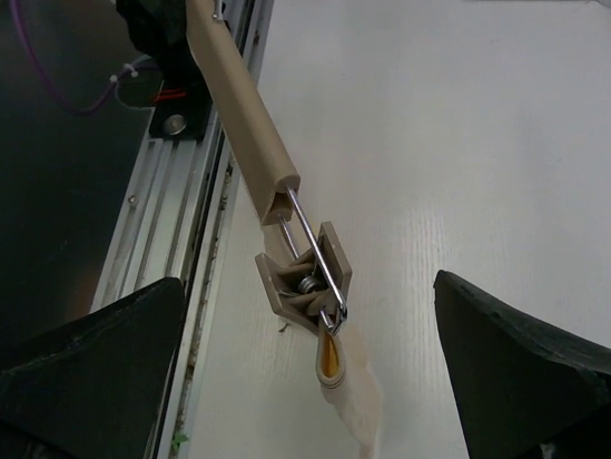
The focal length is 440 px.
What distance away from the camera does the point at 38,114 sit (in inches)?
23.68

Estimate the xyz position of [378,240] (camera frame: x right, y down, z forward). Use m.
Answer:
(0.073, 0.010, 0.431)

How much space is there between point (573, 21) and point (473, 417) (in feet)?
1.894

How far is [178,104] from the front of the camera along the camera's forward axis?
0.548 m

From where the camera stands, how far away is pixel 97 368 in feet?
0.309

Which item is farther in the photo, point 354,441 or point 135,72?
point 135,72

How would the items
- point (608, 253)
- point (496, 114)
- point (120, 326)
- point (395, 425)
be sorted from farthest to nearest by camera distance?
point (496, 114) > point (608, 253) > point (395, 425) > point (120, 326)

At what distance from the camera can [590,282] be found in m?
0.376

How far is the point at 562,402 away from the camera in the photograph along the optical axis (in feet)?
0.223

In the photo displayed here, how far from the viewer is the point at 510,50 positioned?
20.12 inches

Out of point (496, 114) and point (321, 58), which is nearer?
point (496, 114)

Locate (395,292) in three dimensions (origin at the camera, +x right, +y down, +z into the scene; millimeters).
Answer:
(84, 58, 404)

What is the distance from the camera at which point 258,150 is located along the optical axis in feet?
0.536

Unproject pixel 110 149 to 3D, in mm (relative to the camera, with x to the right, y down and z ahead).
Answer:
(-239, -98, 548)

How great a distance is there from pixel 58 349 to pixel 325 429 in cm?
31.7

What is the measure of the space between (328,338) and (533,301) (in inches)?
11.69

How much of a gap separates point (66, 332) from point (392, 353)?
1.058ft

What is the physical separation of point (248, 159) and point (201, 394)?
0.290 meters

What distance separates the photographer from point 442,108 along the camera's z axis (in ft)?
1.608

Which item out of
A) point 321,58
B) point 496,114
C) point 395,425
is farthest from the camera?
point 321,58

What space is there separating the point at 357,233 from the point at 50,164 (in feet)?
1.298

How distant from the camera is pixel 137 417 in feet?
0.371

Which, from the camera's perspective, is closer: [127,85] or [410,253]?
[410,253]
